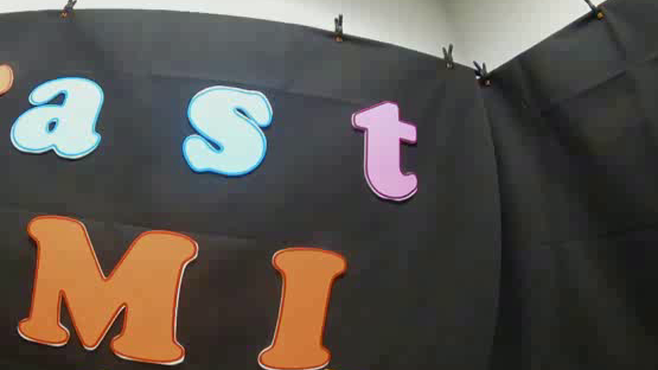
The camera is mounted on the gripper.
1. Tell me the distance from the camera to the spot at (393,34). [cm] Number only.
166
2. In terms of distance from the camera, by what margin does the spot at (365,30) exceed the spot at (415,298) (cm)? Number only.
68
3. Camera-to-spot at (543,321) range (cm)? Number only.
90
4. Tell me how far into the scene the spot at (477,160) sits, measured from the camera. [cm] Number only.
115
